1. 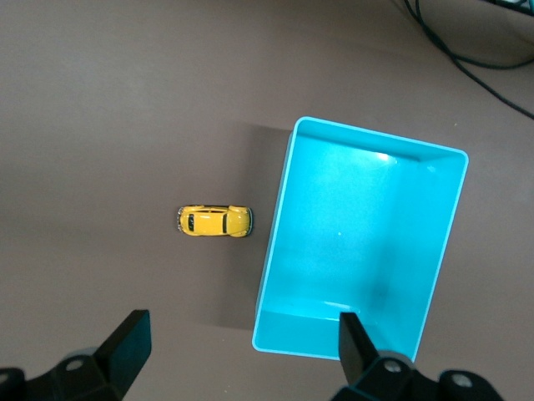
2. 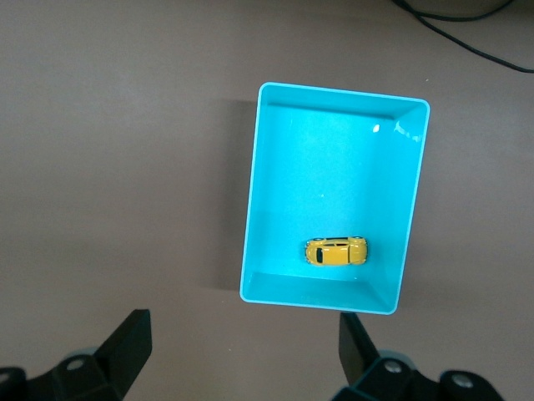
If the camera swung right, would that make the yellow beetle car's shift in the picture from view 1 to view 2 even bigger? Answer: No
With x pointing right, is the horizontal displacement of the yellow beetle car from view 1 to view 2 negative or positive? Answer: Positive
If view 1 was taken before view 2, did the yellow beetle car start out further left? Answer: Yes
